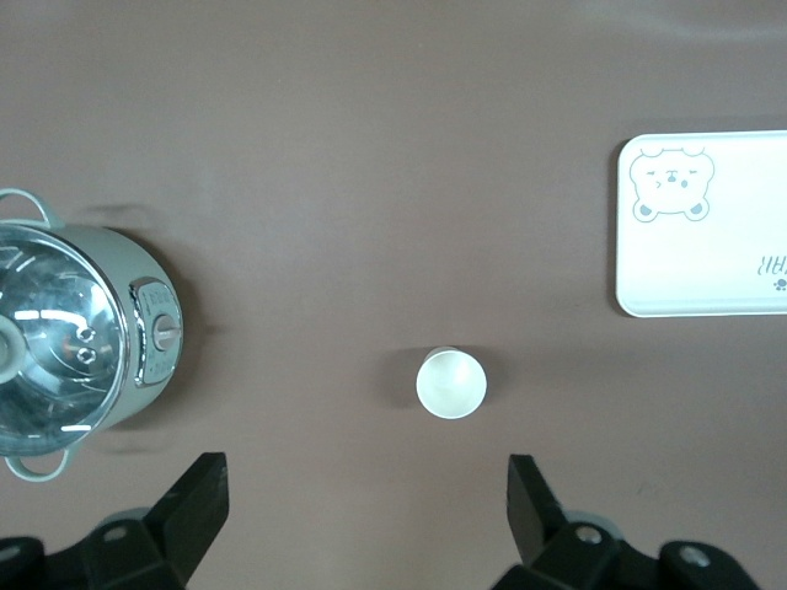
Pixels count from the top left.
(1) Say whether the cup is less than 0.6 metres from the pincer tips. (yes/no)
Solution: Yes.
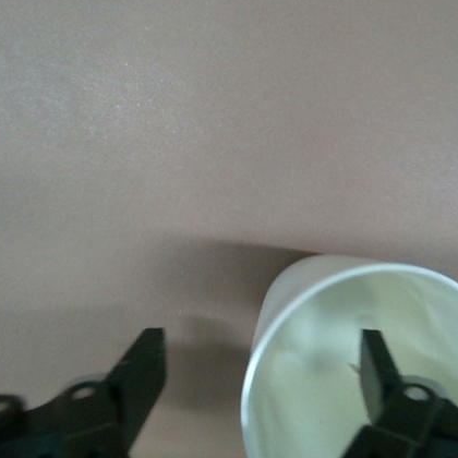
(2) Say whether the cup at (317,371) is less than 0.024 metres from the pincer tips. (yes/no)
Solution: No.
